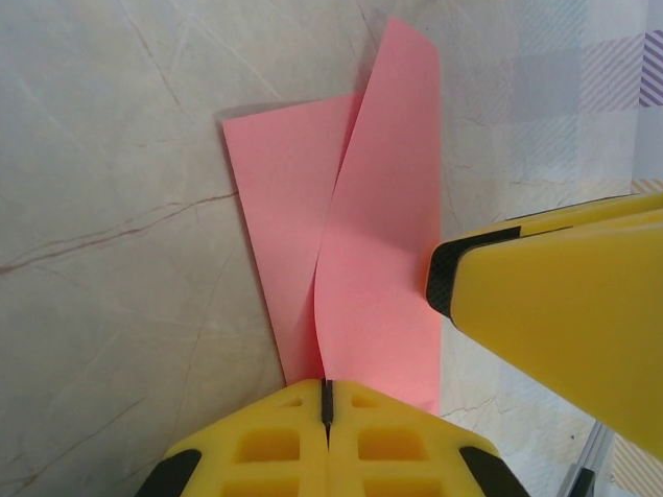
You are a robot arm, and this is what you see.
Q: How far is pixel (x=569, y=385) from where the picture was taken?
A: Around 6.2 centimeters.
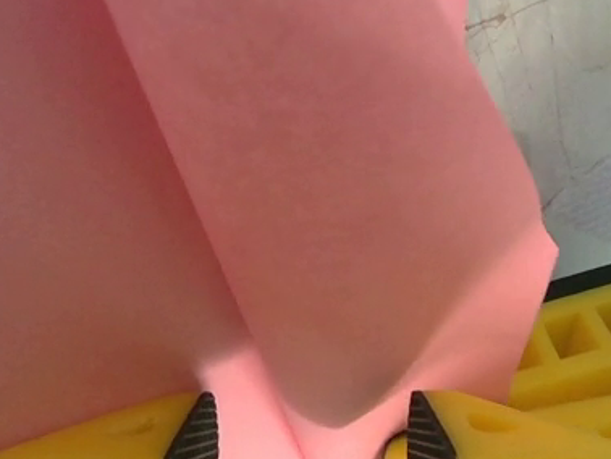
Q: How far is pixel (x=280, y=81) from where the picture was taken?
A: Around 7.5 centimeters.
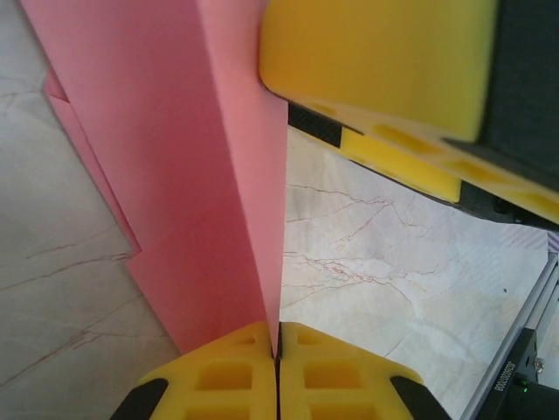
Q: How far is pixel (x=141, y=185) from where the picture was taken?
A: Around 7.5 centimeters.
